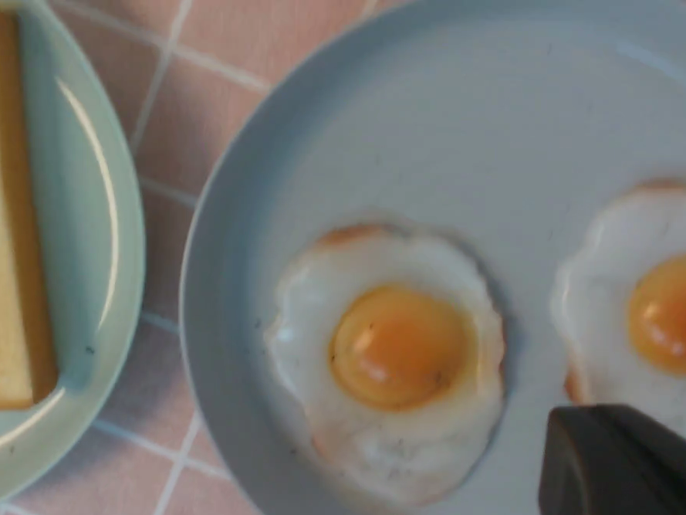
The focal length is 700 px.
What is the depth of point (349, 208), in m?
0.208
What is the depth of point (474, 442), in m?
0.217
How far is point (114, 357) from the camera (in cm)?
21.0
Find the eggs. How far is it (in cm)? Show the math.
Position in the image: (401, 347)
Edges: (330, 234), (461, 481)
Apparent size = sqrt((461 - 330)^2 + (481 - 234)^2) = 280 px
True size ≈ 8.7 cm
Depth = focal length * true size / apparent size = 700 * 8.7 / 280 = 21.7 cm
